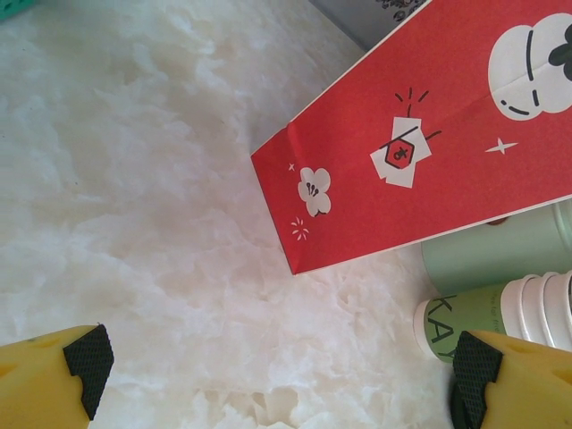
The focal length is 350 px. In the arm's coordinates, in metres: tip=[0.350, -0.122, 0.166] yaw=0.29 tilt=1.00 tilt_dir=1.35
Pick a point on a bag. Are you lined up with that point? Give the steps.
Bag: at (420, 161)
Where the gripper would land if lowered vertically: (127, 348)
Error right in the image ≈ 0.099 m
Error up in the image ≈ 0.096 m
Image right, in the arm's axes = (cos(yaw), sin(yaw)) = (cos(0.29), sin(0.29)) = (0.958, 0.286)
Image up, in the arm's axes = (-sin(yaw), cos(yaw)) = (-0.286, 0.958)
Move = error right × image right + error up × image up = 0.099 × (0.958, 0.286) + 0.096 × (-0.286, 0.958) = (0.067, 0.120) m
Target = tip + move = (0.350, -0.122) + (0.067, 0.120) = (0.417, -0.002) m
Distance to move = √(0.067² + 0.120²) = 0.137 m
Lined up (within 0.02 m)? 0.137 ≥ 0.02, so no
